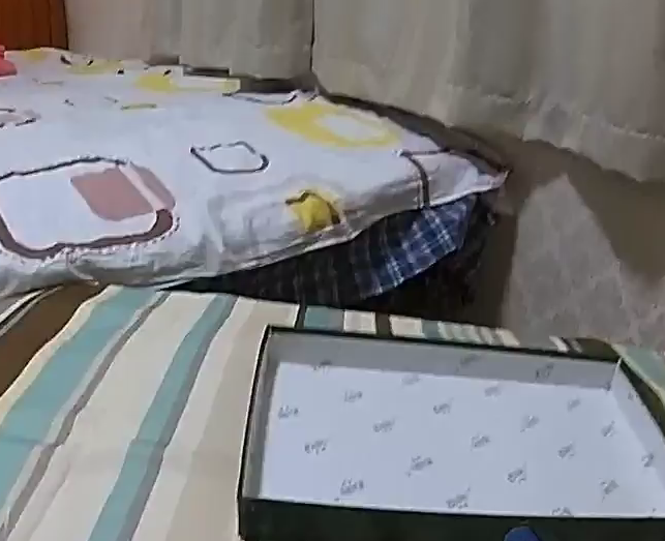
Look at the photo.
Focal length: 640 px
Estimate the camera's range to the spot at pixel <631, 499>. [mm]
about 422 millimetres
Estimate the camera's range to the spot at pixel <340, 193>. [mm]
about 986 millimetres
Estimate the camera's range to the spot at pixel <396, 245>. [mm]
about 1084 millimetres
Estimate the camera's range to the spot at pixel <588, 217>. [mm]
about 1119 millimetres
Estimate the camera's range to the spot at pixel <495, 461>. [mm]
about 452 millimetres
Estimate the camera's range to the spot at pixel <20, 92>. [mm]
about 1514 millimetres
